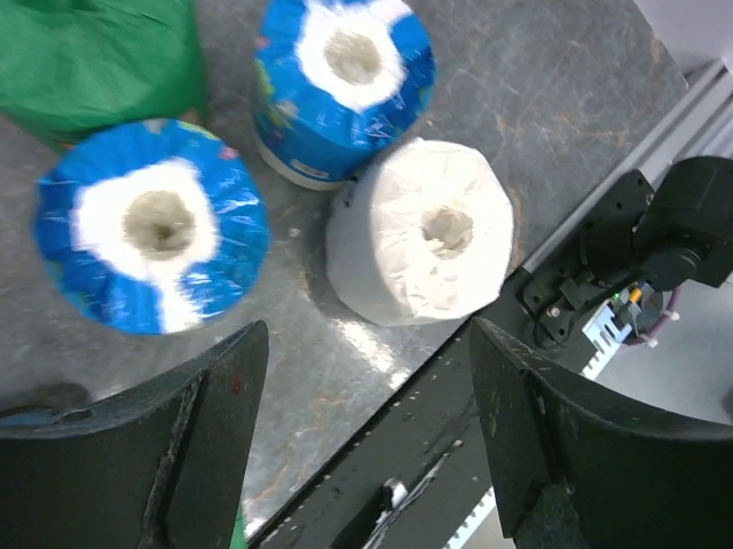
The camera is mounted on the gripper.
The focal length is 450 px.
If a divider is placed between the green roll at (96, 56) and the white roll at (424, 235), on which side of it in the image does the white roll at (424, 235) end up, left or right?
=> Right.
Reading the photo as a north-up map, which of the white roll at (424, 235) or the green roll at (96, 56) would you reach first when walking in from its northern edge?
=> The green roll.
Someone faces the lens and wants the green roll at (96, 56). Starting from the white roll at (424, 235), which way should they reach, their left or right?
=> Right.
